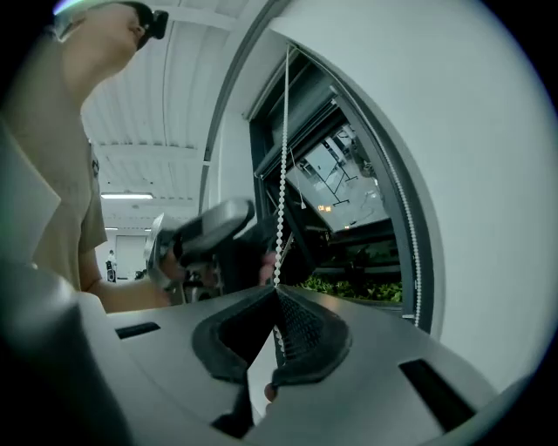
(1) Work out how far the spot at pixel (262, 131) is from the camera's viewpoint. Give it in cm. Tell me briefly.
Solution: Depth: 114.1 centimetres.
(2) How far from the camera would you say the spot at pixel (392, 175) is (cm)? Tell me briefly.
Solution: Somewhere near 26.8 centimetres.
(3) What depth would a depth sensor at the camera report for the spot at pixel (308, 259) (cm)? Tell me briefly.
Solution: Roughly 98.8 centimetres.
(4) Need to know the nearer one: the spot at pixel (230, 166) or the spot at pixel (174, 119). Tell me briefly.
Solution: Should be the spot at pixel (230, 166).
